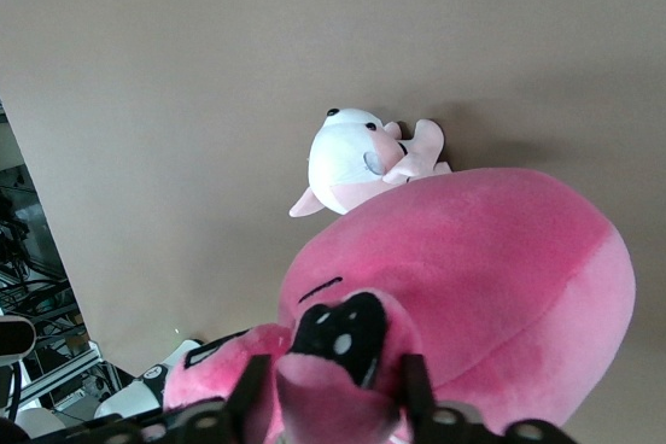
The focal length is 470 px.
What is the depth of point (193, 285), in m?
1.045
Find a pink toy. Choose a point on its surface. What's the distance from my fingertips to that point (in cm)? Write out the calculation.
Where the fingertips would meet: at (335, 377), depth ≈ 16.4 cm
Pink toy: at (490, 272), depth ≈ 18.4 cm
Forward = object depth − fingertip depth = 18.4 − 16.4 = 2.0 cm
Right of the fingertips ≈ 6.0 cm
Down from the fingertips ≈ -3.4 cm
Distance = √(forward² + right² + down²) = √(2.0² + 6.0² + (-3.4)²) = 7.2 cm
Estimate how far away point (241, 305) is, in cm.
95.6
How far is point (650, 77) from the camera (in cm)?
42.8
